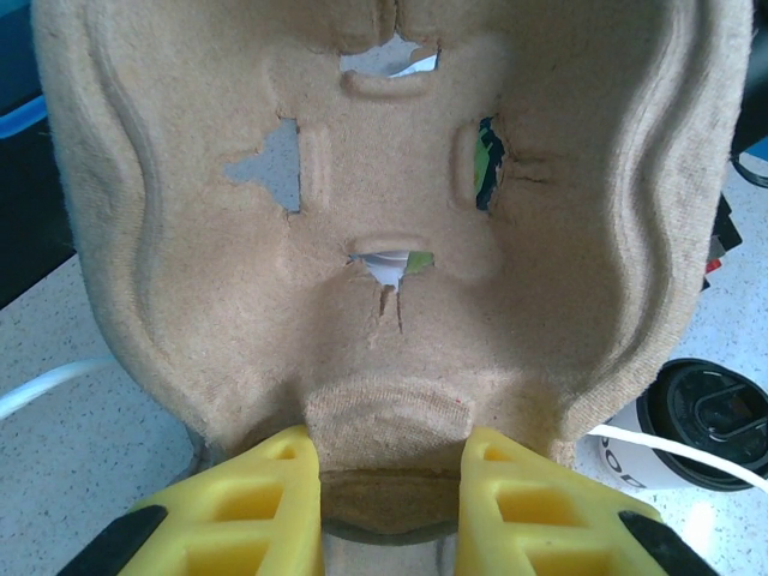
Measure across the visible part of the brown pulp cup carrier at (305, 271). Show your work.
Real size ≈ 10.1 cm
Edge pixels: (83, 271), (702, 271)
Size in the image = 702 − 83 = 619 px
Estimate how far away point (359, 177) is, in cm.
10.3
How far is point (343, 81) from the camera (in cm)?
9.2
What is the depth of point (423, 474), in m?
0.084
